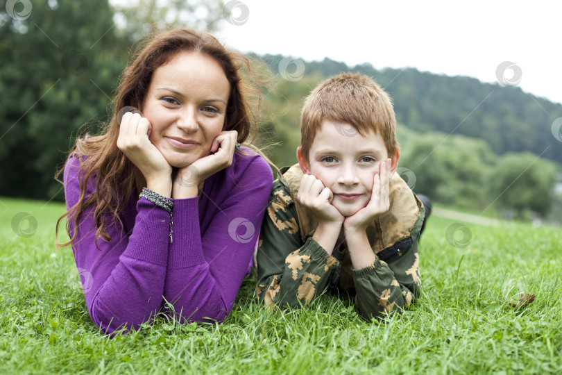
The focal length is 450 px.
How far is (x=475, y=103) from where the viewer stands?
5841 cm

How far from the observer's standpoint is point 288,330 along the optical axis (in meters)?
2.36

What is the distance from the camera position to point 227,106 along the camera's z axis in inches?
121

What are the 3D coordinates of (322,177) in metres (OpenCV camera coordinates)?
(0.27, -0.06, 2.82)

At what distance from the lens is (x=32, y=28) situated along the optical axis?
2589cm

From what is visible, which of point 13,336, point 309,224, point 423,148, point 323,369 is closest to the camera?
point 323,369

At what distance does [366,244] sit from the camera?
278 centimetres

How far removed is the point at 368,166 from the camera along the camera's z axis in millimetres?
2805

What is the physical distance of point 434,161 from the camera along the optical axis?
65000 millimetres

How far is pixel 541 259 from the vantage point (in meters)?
4.20

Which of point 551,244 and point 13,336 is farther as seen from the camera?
point 551,244

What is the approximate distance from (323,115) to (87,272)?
5.77ft

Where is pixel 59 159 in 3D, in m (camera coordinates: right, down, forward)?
(-12.51, -1.59, 25.12)

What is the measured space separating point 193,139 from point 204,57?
0.52 metres

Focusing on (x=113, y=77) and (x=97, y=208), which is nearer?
(x=97, y=208)

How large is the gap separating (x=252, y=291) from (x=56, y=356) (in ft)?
4.82

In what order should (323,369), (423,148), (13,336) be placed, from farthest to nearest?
(423,148)
(13,336)
(323,369)

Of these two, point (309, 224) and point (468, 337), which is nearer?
point (468, 337)

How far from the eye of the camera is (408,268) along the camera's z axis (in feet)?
9.48

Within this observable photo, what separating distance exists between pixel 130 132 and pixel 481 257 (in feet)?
11.3

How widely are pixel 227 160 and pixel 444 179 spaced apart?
69.2m

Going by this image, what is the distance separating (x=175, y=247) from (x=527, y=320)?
6.51 feet

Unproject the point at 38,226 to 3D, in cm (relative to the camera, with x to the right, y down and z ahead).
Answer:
(-490, 78, 900)
